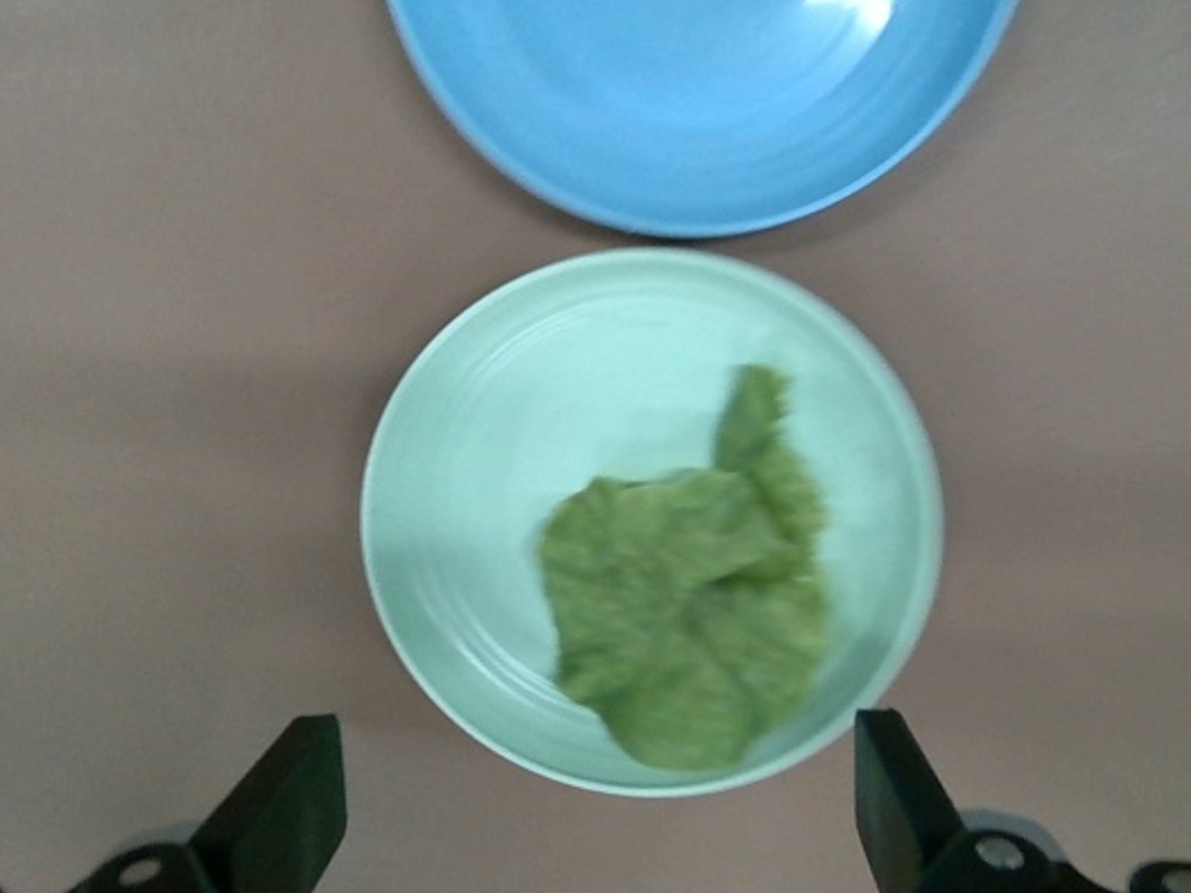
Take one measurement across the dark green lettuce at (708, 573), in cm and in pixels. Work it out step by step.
Physical span: about 10.3 cm
Edge pixels: (545, 596), (816, 558)
Span in pixels = sqrt((816 - 545)^2 + (596 - 558)^2) = 274 px
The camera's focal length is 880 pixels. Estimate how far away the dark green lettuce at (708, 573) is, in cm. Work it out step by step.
Distance = focal length * physical span / span in pixels = 880 * 10.3 / 274 = 33.1 cm
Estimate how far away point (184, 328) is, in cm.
33.1
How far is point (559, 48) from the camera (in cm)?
29.9
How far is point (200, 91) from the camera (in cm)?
31.0
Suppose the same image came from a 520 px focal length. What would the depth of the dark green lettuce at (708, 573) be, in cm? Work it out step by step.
Distance = focal length * physical span / span in pixels = 520 * 10.3 / 274 = 19.5 cm
